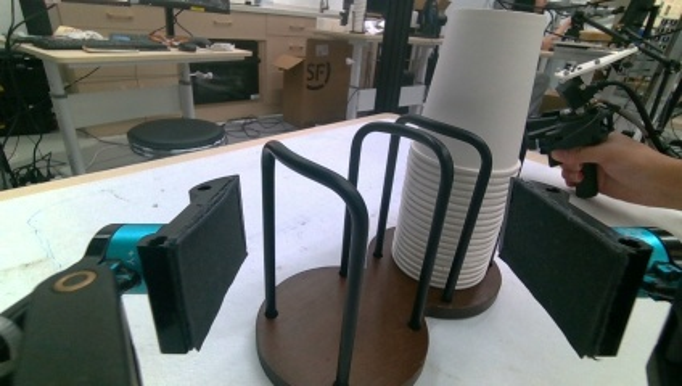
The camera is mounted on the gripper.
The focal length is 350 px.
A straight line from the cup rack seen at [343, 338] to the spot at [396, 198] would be 0.26 m long.
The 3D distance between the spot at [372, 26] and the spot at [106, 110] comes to 1.71 m.
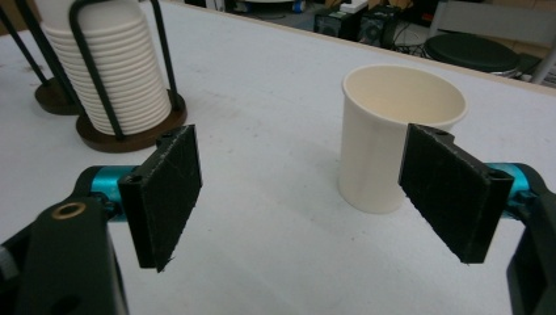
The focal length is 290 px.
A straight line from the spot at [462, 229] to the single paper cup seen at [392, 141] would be 0.10 m long.
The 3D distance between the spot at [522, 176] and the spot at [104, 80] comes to 0.27 m.
